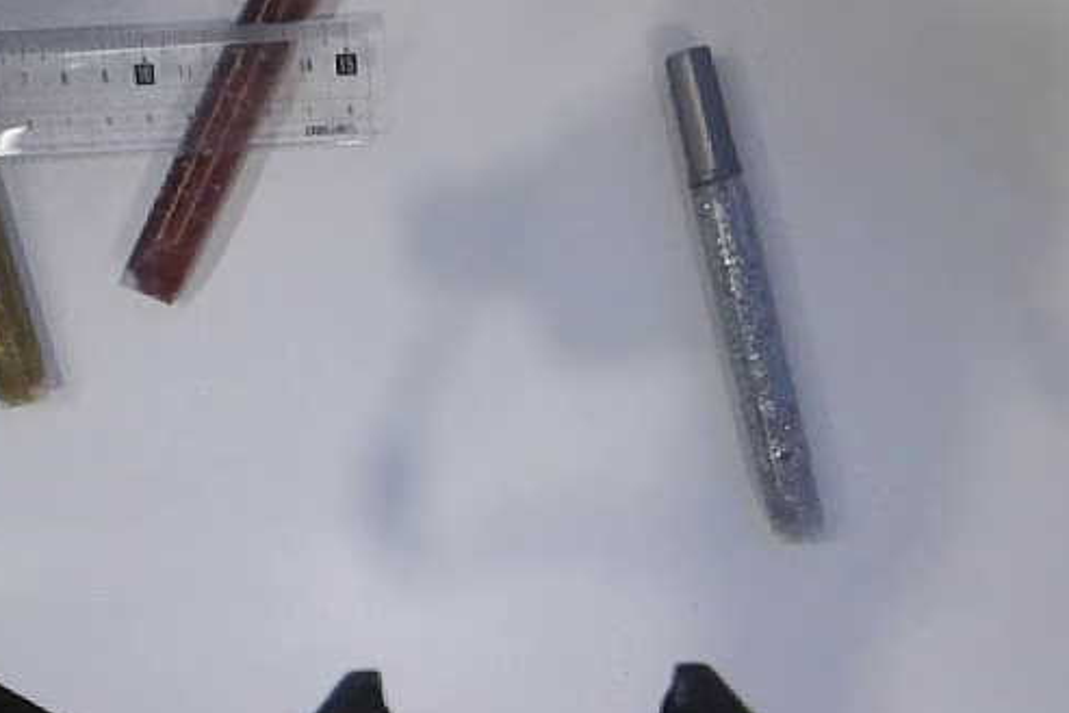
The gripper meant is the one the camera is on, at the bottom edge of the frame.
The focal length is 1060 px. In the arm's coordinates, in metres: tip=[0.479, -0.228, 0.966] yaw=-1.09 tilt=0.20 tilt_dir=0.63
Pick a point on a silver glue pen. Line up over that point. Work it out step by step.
Silver glue pen: pixel (742, 289)
Where the gripper would land: (526, 424)
Gap right in the image: about 0.056 m
Gap up in the image: about 0.038 m
Image right, in the arm's axes = (cos(yaw), sin(yaw)) = (cos(-1.09), sin(-1.09)) = (0.462, -0.887)
Image up, in the arm's axes = (-sin(yaw), cos(yaw)) = (0.887, 0.462)
Move = gap right * image right + gap up * image up = 0.056 * (0.462, -0.887) + 0.038 * (0.887, 0.462) = (0.060, -0.032) m
Target = tip + move = (0.479, -0.228) + (0.060, -0.032) = (0.539, -0.260) m
Length of the move = sqrt(0.060^2 + (-0.032)^2) = 0.068 m
Lined up to begin with (within 0.02 m)? 0.068 >= 0.02, so no
